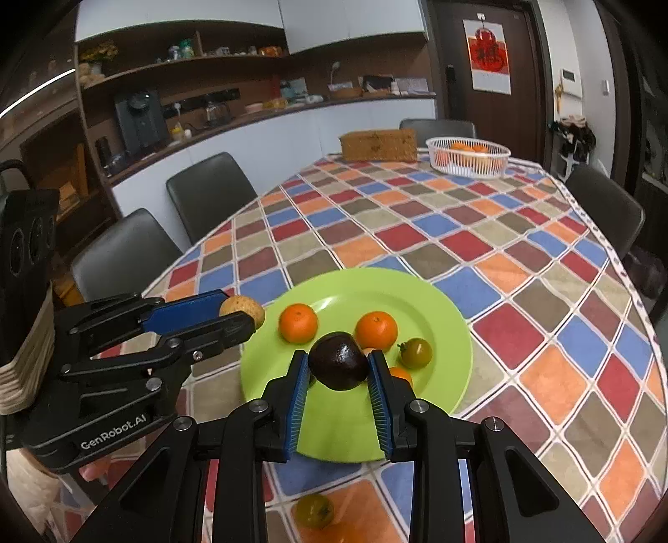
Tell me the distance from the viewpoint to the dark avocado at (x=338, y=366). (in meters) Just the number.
0.112
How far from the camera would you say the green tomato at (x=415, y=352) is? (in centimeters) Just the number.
20.5
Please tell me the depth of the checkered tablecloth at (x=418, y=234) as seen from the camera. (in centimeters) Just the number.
39.3
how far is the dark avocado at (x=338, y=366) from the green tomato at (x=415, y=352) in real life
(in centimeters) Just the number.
11.5
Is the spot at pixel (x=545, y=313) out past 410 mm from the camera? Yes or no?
No.
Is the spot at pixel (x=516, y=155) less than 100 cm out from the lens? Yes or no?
No.
